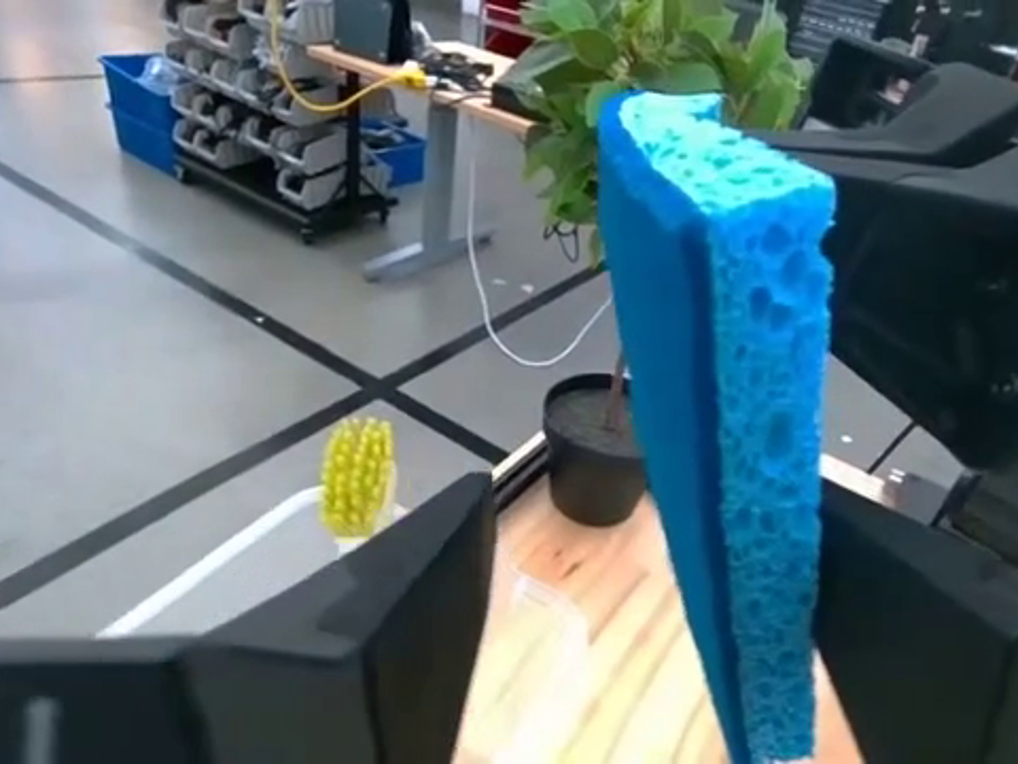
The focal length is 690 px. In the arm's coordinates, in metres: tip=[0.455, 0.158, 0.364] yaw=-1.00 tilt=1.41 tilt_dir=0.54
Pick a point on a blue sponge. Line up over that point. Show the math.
Blue sponge: at (715, 209)
Where the gripper would land: (645, 508)
Offset right in the picture ≈ -0.008 m (measured parallel to the ground, though from here the point appears right of the landing spot)
Offset up in the picture ≈ -0.021 m (measured parallel to the ground, though from here the point appears above the landing spot)
Picture right, in the arm's axes = (cos(yaw), sin(yaw)) = (cos(-1.00), sin(-1.00)) = (0.540, -0.841)
Picture up, in the arm's axes = (-sin(yaw), cos(yaw)) = (0.841, 0.540)
Move = offset right × picture right + offset up × picture up = -0.008 × (0.540, -0.841) + (-0.021) × (0.841, 0.540) = (-0.022, -0.005) m
New position = tip + move = (0.455, 0.158) + (-0.022, -0.005) = (0.433, 0.153) m
Length of the move = √((-0.022)² + (-0.005)²) = 0.023 m
Lined up already (within 0.02 m)? 0.023 ≥ 0.02, so no
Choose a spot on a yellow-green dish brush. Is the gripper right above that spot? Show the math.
Yellow-green dish brush: at (357, 459)
Where the gripper would land: (645, 508)
Offset right in the picture ≈ -0.102 m
Offset up in the picture ≈ 0.208 m
Picture right, in the arm's axes = (cos(yaw), sin(yaw)) = (cos(-1.00), sin(-1.00)) = (0.540, -0.841)
Picture up, in the arm's axes = (-sin(yaw), cos(yaw)) = (0.841, 0.540)
Move = offset right × picture right + offset up × picture up = -0.102 × (0.540, -0.841) + 0.208 × (0.841, 0.540) = (0.120, 0.198) m
New position = tip + move = (0.455, 0.158) + (0.120, 0.198) = (0.575, 0.356) m
Length of the move = √(0.120² + 0.198²) = 0.232 m
Lined up (within 0.02 m)? 0.232 ≥ 0.02, so no
